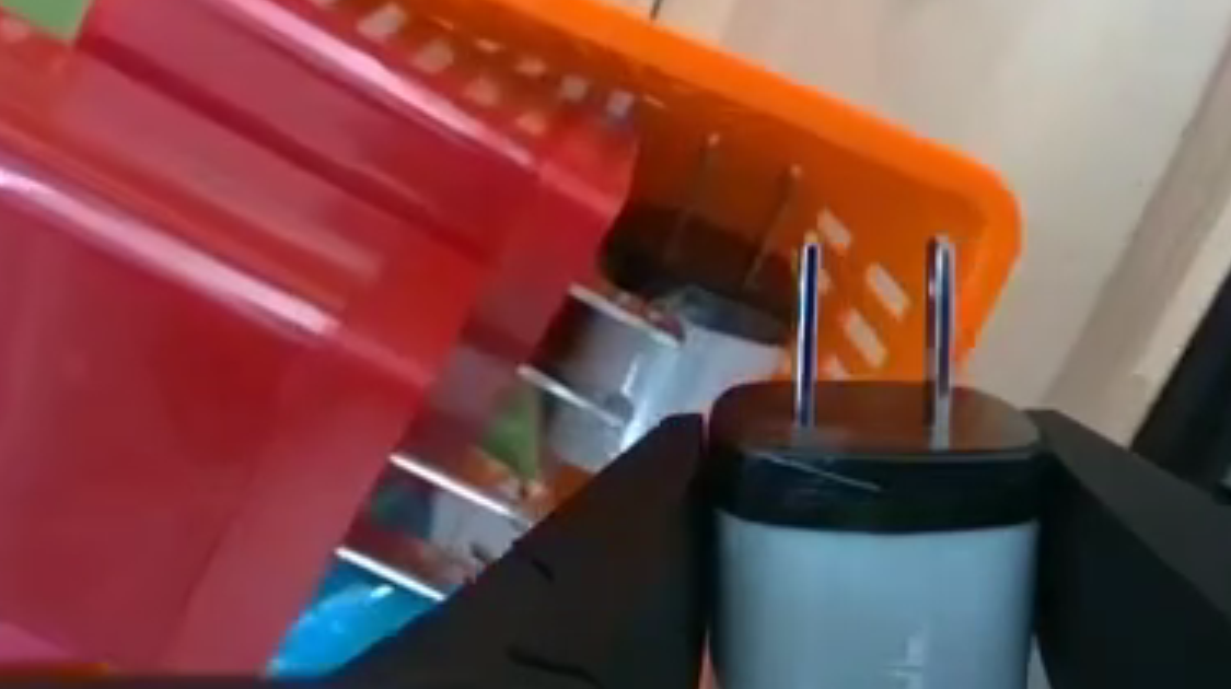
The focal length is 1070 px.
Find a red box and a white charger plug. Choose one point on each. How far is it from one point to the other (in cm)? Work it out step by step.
Red box: at (109, 355), depth: about 8.7 cm
White charger plug: at (868, 602), depth: about 8.3 cm
Gap in the image plane: about 6.5 cm
Depth gap = 8.7 - 8.3 = 0.4 cm
Straight-line distance = sqrt(gap in the image plane^2 + depth gap^2) = sqrt(6.5^2 + 0.4^2) = 6.5 cm
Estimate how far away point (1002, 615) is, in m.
0.086
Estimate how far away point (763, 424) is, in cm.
9.0
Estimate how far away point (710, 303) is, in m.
0.144
